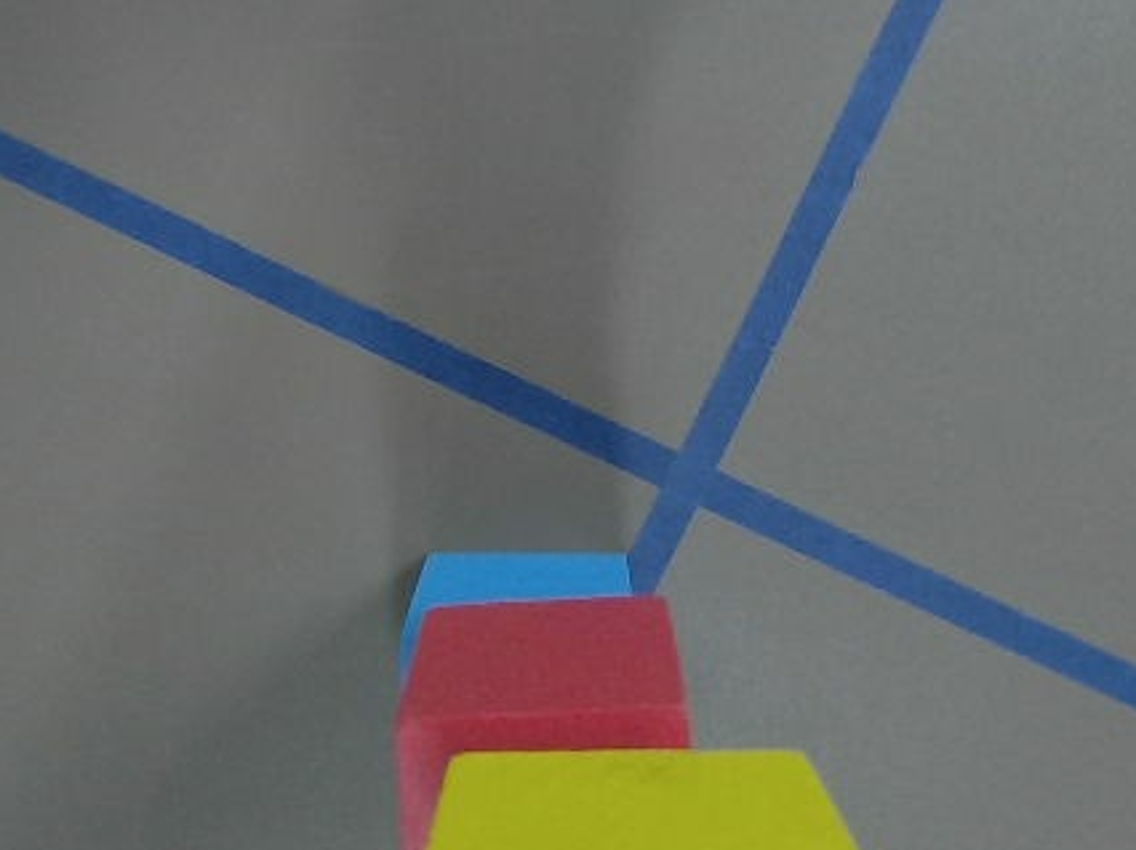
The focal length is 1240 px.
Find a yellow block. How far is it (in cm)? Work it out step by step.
Position in the image: (644, 832)
Edge pixels: (433, 830), (846, 830)
Apparent size = 846 - 433 = 413 px
Physical size ~ 4.9 cm
Distance = focal length * physical size / apparent size = 1240 * 4.9 / 413 = 14.7 cm
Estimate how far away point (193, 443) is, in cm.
30.2
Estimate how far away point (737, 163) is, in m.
0.294
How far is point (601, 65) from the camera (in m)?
0.291
